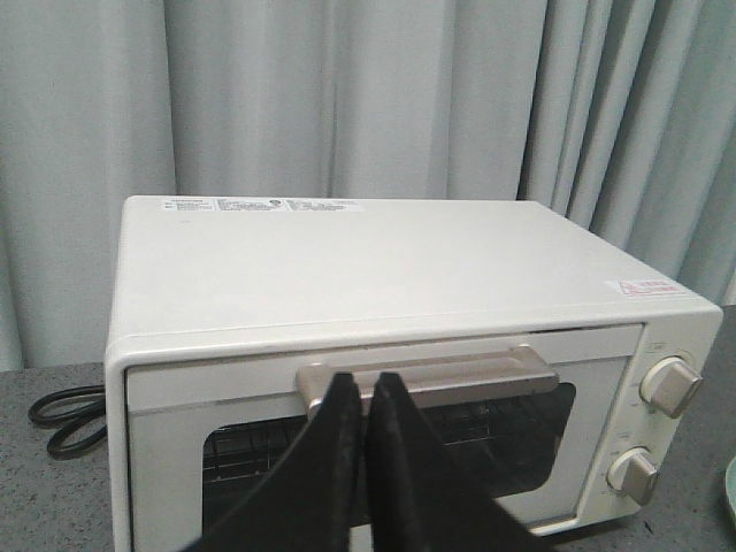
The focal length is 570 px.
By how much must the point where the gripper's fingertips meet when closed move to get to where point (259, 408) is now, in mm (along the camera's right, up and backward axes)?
(-52, -42, -157)

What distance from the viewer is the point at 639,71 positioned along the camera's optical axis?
677mm

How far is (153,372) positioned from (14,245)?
0.33 m

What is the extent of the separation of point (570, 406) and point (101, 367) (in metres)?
0.43

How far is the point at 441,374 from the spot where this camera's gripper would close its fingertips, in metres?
0.17

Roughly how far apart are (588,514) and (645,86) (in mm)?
500

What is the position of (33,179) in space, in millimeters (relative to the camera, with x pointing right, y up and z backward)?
(-278, 60, -475)

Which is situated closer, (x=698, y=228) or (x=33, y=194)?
(x=33, y=194)

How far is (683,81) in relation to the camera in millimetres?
702

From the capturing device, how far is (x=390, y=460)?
8.0 centimetres

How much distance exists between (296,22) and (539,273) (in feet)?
1.02

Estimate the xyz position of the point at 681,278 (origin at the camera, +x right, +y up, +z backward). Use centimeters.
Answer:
(47.3, -3.9, -86.5)

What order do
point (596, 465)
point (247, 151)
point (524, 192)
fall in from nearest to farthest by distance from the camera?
point (596, 465) → point (247, 151) → point (524, 192)

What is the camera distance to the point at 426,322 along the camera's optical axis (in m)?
0.29

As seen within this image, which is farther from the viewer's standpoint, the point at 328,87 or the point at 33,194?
the point at 328,87

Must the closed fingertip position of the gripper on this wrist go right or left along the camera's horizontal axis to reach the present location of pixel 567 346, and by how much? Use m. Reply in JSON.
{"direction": "right", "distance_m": 0.113}

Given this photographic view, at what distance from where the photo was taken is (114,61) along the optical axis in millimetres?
447

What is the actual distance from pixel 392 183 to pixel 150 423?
37.7 centimetres

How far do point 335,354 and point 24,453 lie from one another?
315 mm

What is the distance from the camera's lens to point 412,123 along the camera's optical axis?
0.55 meters

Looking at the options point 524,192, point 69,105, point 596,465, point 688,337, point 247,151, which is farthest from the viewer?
point 524,192

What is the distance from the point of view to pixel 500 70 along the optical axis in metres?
0.60

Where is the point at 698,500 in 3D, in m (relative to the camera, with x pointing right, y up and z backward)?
(0.277, -0.208, -0.480)

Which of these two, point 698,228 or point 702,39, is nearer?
point 702,39

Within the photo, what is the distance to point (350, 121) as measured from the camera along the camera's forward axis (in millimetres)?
558

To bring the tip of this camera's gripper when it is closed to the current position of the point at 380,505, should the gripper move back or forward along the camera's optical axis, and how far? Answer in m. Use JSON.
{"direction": "back", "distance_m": 0.031}

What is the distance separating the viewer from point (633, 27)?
0.63 m
